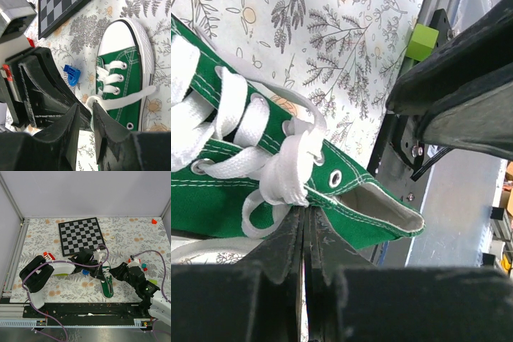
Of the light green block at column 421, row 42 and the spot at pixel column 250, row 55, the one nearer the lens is the spot at pixel column 250, row 55.
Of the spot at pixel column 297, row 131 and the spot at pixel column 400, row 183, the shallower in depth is the spot at pixel column 297, row 131.
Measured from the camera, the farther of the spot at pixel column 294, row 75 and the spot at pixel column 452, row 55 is the spot at pixel column 294, row 75.
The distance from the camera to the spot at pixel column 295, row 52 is 213 mm.
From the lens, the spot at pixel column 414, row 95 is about 116 mm away.
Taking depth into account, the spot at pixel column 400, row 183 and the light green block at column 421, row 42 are 153 mm apart.
